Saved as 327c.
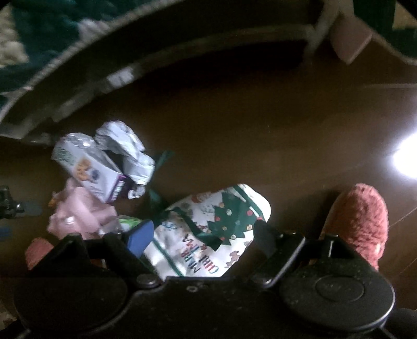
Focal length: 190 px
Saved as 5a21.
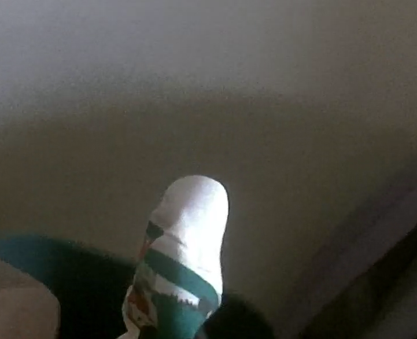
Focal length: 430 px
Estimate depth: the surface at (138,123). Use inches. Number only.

19.5

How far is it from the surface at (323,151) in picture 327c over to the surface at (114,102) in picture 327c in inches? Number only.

15.4

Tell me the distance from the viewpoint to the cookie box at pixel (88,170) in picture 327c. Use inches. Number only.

10.0

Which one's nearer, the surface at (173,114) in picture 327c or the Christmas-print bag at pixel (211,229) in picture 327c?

Christmas-print bag at pixel (211,229) in picture 327c

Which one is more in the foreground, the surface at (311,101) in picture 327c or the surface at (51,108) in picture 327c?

surface at (51,108) in picture 327c

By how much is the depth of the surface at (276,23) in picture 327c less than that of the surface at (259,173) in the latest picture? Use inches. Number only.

11.7

